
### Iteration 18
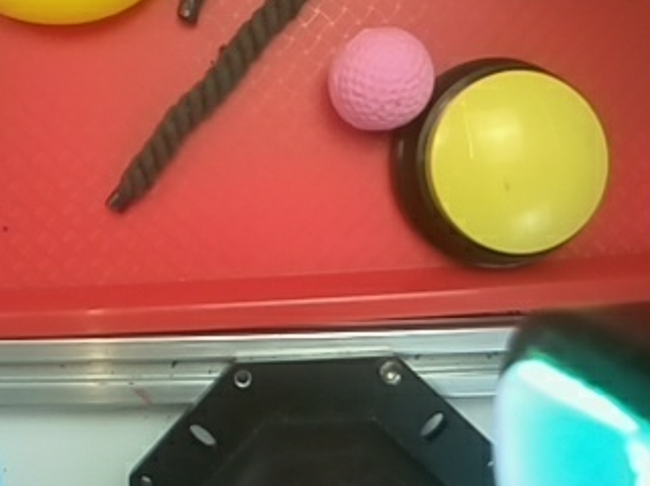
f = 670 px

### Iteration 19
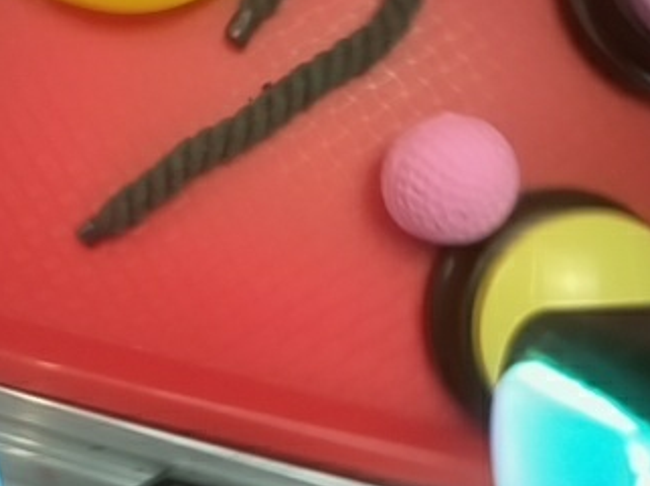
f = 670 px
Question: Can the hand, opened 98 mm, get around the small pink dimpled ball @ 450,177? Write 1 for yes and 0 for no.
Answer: 1

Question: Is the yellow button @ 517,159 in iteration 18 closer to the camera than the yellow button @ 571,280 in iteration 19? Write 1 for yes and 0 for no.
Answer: 0

